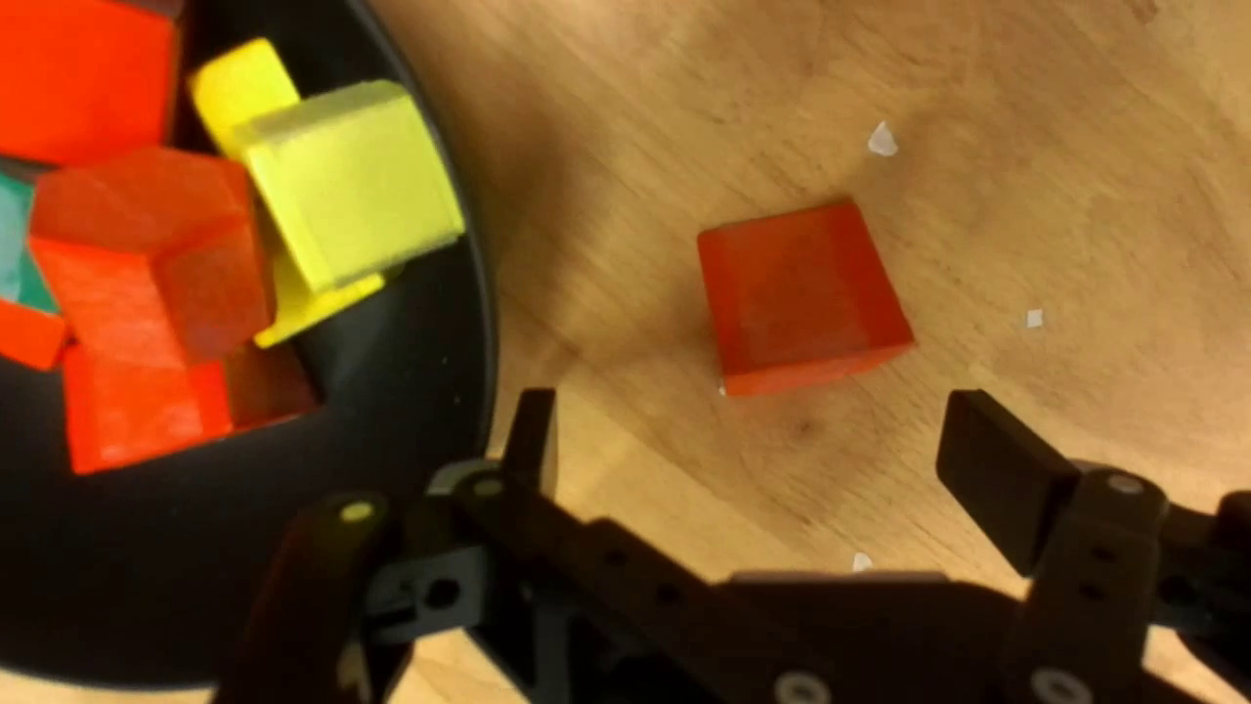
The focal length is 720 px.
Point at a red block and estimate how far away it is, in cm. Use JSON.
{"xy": [809, 324], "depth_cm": 15.4}
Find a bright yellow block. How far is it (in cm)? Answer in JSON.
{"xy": [340, 154], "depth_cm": 13.6}
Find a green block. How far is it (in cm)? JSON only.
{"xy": [23, 289], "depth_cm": 14.9}
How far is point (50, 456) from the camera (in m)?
0.18
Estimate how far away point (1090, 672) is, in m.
0.07
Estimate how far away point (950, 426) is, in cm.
15.8
